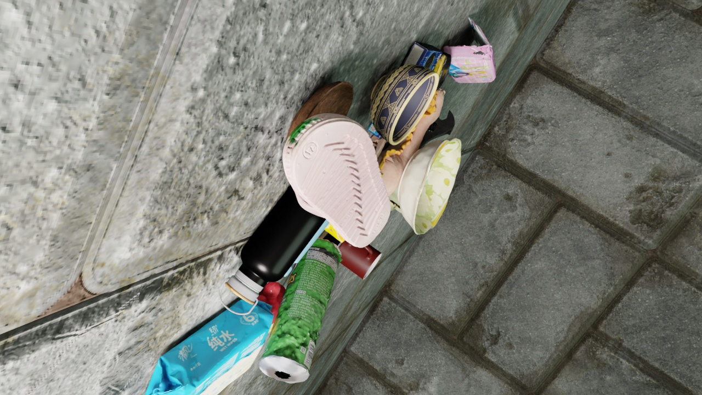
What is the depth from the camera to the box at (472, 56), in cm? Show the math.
Opposite edges: (469, 17), (469, 83)
True size across the view ≈ 12.5 cm
Size in pixels = 83 − 17 = 66 px
Focal length ≈ 500 px
Distance = focal length × true size ÷ size in pixels = 500 × 12.5 ÷ 66 = 94.7 cm
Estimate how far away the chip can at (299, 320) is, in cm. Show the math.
Opposite edges: (328, 239), (278, 380)
True size across the view ≈ 22.7 cm
Size in pixels = √((328 − 278)² + (380 − 239)²) = 150 px
Distance = focal length × true size ÷ size in pixels = 500 × 22.7 ÷ 150 = 75.7 cm
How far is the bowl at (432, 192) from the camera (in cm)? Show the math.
Opposite edges: (454, 138), (417, 234)
True size across the view ≈ 19.0 cm
Size in pixels = √((454 − 417)² + (234 − 138)²) = 103 px
Distance = focal length × true size ÷ size in pixels = 500 × 19.0 ÷ 103 = 92.2 cm
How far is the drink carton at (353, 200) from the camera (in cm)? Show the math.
Opposite edges: (357, 163), (357, 247)
True size across the view ≈ 13.6 cm
Size in pixels = 247 − 163 = 84 px
Distance = focal length × true size ÷ size in pixels = 500 × 13.6 ÷ 84 = 81.0 cm
